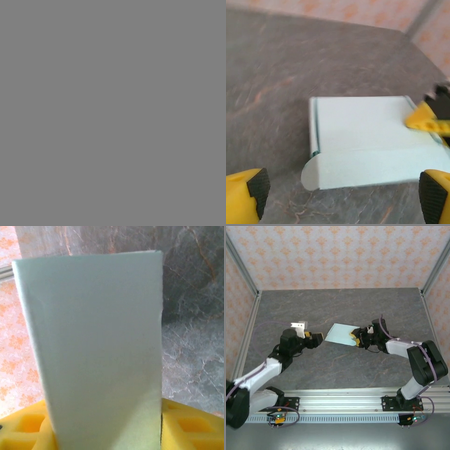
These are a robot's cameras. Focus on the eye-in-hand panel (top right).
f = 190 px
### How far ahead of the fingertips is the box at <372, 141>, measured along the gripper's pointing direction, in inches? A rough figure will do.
5 in

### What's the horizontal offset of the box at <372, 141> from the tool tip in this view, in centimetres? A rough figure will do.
right: 3 cm

